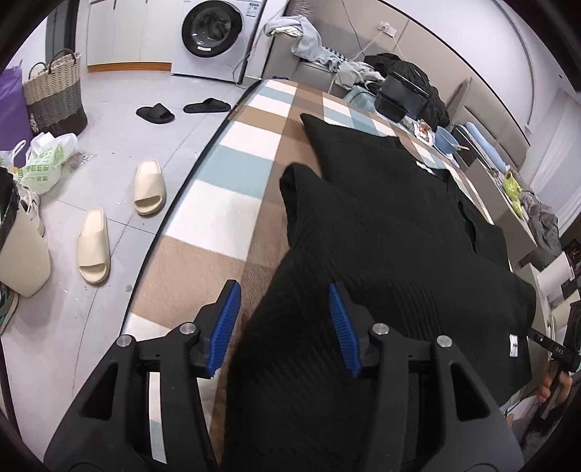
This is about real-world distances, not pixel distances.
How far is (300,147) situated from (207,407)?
29.3 cm

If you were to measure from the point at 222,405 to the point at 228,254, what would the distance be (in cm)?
10.8

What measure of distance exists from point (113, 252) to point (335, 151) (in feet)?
2.297

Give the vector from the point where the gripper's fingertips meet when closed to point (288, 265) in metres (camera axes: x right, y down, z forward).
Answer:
(0.003, -0.011, 0.009)

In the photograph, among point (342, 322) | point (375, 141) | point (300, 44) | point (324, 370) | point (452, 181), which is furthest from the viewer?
point (300, 44)

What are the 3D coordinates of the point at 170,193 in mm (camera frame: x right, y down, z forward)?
(-426, -128, 754)

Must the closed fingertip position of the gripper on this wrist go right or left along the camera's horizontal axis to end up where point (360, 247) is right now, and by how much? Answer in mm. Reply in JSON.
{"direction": "right", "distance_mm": 60}

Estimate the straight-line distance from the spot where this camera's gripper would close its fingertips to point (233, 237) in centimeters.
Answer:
6.3

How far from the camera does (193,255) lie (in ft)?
0.498

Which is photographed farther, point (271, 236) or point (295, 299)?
point (271, 236)

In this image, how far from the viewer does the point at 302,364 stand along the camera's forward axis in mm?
114

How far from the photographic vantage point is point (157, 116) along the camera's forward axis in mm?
961

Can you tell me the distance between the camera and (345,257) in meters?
0.152

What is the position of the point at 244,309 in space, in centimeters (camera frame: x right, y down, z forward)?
(-2.6, 5.6, 14.1)

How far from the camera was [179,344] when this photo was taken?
0.215 ft

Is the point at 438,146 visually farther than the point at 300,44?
No

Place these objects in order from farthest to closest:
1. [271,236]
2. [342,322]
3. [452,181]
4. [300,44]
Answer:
[300,44] > [452,181] > [271,236] > [342,322]

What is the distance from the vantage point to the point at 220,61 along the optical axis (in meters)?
1.361

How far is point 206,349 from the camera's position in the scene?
6.9 centimetres

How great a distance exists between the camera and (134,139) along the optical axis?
87.2 centimetres

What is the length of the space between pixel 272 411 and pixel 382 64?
185.4cm

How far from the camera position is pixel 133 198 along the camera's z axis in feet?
2.277

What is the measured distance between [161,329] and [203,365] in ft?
0.242

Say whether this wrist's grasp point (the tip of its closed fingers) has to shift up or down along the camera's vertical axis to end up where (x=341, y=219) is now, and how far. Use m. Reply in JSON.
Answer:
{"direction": "up", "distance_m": 0.041}

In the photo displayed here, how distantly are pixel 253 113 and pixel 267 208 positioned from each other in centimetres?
19.0

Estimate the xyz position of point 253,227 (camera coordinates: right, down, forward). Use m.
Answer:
(-0.025, 0.000, 0.185)
